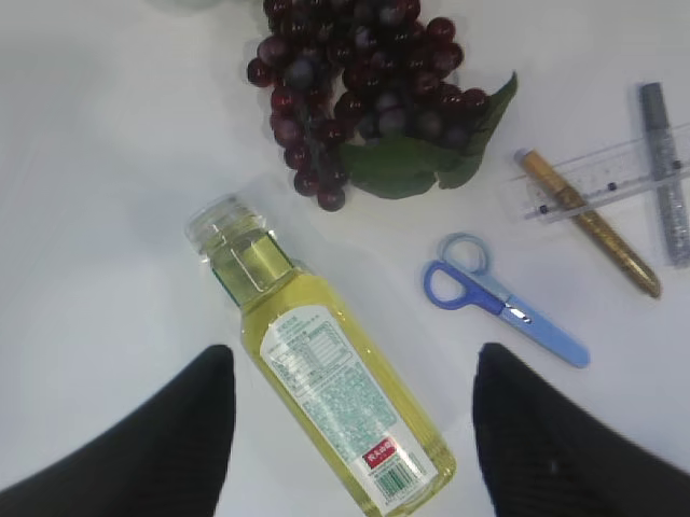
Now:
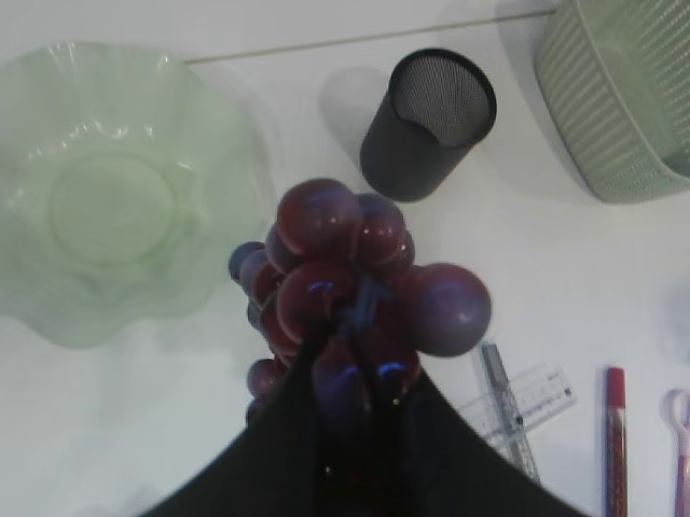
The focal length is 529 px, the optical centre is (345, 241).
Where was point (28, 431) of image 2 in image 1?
[155, 105]
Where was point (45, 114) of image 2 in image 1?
out of view
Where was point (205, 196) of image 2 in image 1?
out of view
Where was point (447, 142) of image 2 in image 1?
out of view
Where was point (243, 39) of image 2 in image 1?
out of view
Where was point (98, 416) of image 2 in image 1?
[222, 101]
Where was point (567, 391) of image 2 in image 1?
out of view
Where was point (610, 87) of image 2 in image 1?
out of view
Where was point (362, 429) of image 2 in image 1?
moved
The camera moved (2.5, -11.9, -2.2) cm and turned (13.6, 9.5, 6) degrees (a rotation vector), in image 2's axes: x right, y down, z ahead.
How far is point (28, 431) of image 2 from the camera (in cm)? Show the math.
In image 1: (155, 105)
Lens distortion: small
Corrected for the turn = (155, 105) rotated by (-13.6, -9.5, -6) degrees = (48, 254)
Shift in y = 254 - 431 = -177 px
Pixels from centre = 254 - 241 = 13 px
Depth = (focal length × move down - pixels from centre × move ahead) / shift = (529 × (-11.9) - 13 × (-2.2)) / (-177) = (-6295.1 - (-28.6)) / (-177) = -6266.5 / (-177) = 35.4 cm
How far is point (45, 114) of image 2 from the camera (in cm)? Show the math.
In image 1: out of view, so can't triangulate
Estimated depth ≈ 40.2 cm
